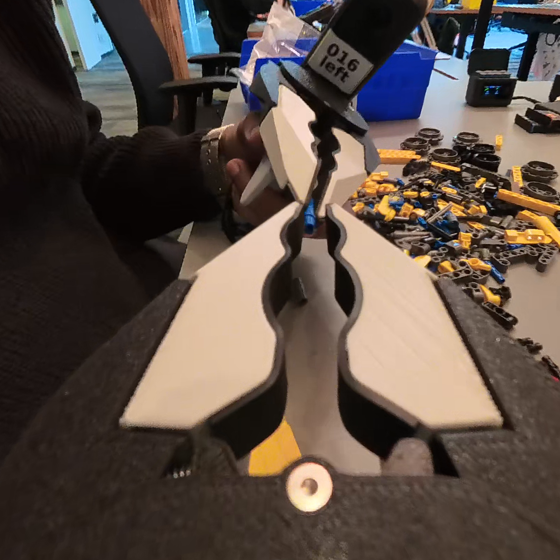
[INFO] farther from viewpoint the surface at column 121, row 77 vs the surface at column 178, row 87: surface at column 121, row 77
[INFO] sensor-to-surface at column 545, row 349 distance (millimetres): 224
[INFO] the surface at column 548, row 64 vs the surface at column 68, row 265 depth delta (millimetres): 2593
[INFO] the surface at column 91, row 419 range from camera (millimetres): 71
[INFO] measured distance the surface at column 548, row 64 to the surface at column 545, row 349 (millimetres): 3853
